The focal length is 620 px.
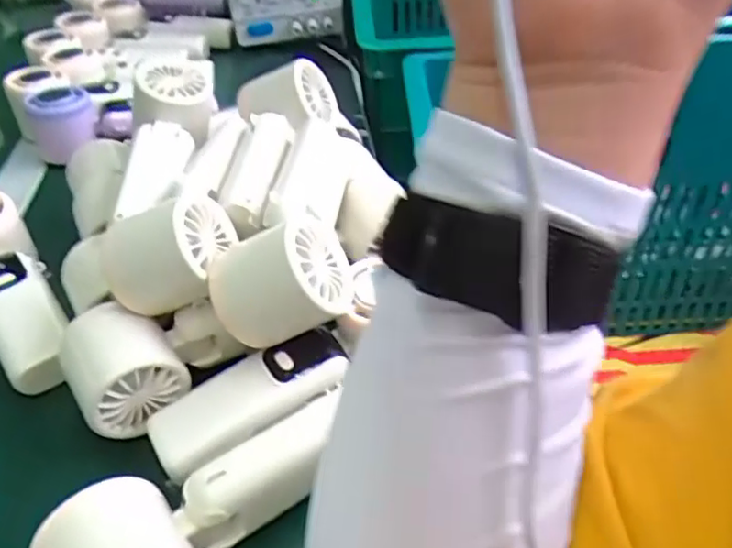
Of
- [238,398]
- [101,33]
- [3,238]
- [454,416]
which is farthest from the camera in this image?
[101,33]

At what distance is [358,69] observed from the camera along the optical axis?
0.676 meters

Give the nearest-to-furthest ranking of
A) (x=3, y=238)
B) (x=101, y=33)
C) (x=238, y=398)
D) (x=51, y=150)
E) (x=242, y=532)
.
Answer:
(x=242, y=532) < (x=238, y=398) < (x=3, y=238) < (x=51, y=150) < (x=101, y=33)

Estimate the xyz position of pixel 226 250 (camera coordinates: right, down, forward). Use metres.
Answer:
(-0.075, -0.013, 0.332)

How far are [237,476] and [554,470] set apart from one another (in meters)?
0.157

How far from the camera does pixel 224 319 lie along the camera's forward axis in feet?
1.035

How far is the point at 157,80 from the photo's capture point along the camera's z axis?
443mm

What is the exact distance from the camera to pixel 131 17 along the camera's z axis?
74.5 centimetres

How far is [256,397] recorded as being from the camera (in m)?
0.315

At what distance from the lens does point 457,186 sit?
146 mm

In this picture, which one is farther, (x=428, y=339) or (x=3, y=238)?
(x=3, y=238)

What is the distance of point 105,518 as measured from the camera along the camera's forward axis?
246mm

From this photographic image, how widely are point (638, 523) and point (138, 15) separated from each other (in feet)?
2.559

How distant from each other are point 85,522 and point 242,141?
0.815ft

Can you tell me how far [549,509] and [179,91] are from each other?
1.285ft

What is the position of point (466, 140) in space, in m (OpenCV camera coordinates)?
(0.023, -0.031, 0.145)

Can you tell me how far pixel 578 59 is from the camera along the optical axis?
0.435 feet

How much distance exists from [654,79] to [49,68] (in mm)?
626

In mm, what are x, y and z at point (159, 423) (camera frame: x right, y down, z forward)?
(-104, 76, 314)

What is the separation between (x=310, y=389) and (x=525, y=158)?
206 mm

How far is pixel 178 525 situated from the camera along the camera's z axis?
264 mm

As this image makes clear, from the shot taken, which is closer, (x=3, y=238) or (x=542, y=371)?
(x=542, y=371)
